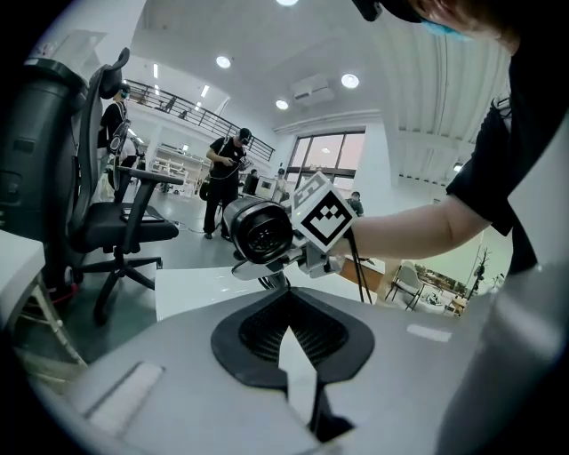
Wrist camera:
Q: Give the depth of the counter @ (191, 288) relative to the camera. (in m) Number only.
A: 0.25
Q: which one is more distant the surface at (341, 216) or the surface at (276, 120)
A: surface at (276, 120)
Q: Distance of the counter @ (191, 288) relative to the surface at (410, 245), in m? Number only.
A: 0.43
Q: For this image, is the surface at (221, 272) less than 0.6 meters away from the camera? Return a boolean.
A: true
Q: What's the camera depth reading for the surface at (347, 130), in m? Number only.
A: 4.10
